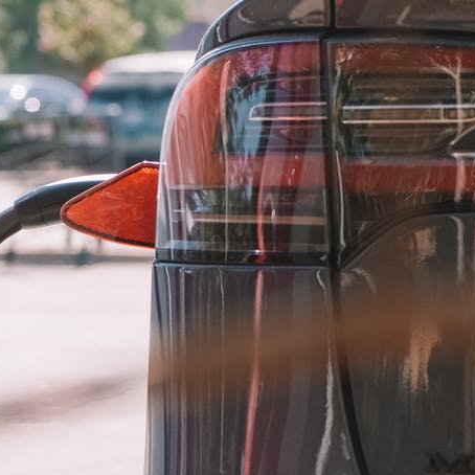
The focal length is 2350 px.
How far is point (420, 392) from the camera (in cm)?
232.9
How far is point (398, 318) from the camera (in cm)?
234.7
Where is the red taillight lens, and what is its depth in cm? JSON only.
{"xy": [247, 160], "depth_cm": 241.8}
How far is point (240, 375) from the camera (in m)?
2.40
